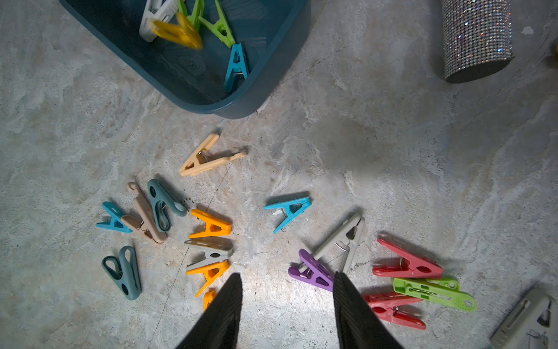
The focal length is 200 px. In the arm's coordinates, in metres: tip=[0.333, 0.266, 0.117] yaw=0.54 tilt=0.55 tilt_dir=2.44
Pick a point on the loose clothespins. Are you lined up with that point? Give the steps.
Loose clothespins: at (288, 211)
Where the gripper would land: (302, 231)
Error right in the picture ≈ -0.014 m
Error up in the picture ≈ 0.020 m
Picture right, in the arm's axes = (cos(yaw), sin(yaw)) = (cos(0.54), sin(0.54)) = (0.858, 0.514)
Picture up, in the arm's axes = (-sin(yaw), cos(yaw)) = (-0.514, 0.858)
Move = error right × picture right + error up × picture up = -0.014 × (0.858, 0.514) + 0.020 × (-0.514, 0.858) = (-0.022, 0.010) m
Goal = tip + move = (0.333, 0.266) + (-0.022, 0.010) = (0.311, 0.276) m
Distance to move = √((-0.022)² + 0.010²) = 0.024 m
Lined up (within 0.02 m)? 0.024 ≥ 0.02, so no
